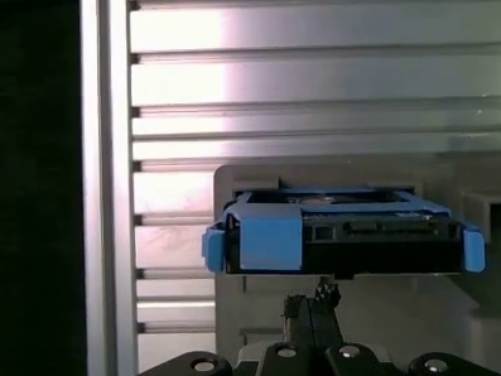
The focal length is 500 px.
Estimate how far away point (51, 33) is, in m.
1.171
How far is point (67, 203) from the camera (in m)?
1.163
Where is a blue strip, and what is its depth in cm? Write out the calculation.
Position in the image: (473, 239)
Edges: (474, 227), (474, 271)
Apparent size = 271 - 227 = 44 px
True size: about 1.8 cm
Distance = focal length * true size / apparent size = 500 * 1.8 / 44 = 20.5 cm
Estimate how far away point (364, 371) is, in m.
0.100
